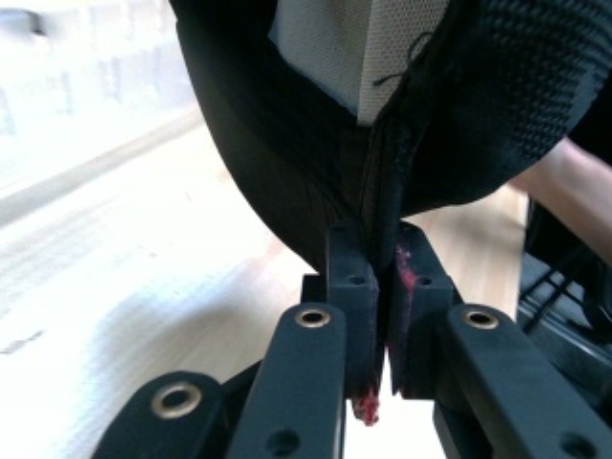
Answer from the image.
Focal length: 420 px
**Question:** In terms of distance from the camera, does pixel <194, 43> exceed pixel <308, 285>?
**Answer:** Yes.

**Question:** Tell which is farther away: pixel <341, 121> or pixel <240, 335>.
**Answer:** pixel <240, 335>

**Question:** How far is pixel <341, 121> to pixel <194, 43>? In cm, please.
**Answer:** 5.5

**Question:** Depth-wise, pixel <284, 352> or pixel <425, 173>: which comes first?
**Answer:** pixel <284, 352>

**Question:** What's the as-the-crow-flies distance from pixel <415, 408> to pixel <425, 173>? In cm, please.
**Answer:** 20.5

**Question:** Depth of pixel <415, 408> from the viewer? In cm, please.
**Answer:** 24.8

